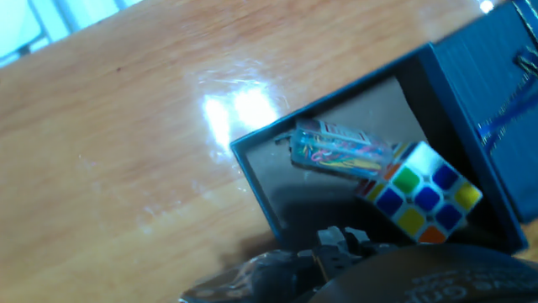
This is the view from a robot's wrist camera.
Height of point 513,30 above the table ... 3.4 cm
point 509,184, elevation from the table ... 3.3 cm
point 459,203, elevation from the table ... 5.9 cm
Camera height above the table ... 31.4 cm
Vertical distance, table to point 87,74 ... 0.0 cm
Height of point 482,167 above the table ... 6.7 cm
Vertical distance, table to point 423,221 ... 5.9 cm
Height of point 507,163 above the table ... 3.3 cm
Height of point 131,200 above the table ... 0.0 cm
